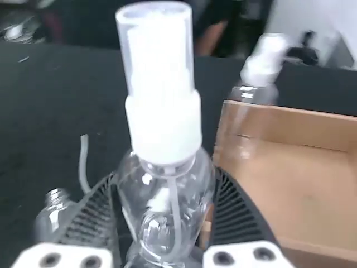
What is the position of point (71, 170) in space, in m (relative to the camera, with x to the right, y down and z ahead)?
(-0.113, 0.043, 0.276)

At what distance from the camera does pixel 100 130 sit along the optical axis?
30.8cm

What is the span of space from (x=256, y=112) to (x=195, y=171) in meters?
0.156

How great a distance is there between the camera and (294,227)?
22.7 centimetres

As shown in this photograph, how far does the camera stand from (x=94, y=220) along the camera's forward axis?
0.291 feet

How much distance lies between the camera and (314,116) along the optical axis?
263 millimetres

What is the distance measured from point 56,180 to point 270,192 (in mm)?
220

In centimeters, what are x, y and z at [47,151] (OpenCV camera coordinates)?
(-14.7, 2.5, 29.3)

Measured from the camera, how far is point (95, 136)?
0.991ft

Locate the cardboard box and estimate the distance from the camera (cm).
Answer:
[290,184], 25.2 cm

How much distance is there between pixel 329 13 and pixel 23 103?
57.74 inches

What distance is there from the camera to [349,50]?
3.393 ft

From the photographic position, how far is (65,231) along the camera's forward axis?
8.0cm

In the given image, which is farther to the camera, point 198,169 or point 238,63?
point 238,63

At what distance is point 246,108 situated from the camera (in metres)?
0.234

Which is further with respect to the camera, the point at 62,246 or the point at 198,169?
the point at 198,169

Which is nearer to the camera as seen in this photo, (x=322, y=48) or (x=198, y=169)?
(x=198, y=169)

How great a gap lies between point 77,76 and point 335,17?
130.4cm

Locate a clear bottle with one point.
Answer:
(164,218)
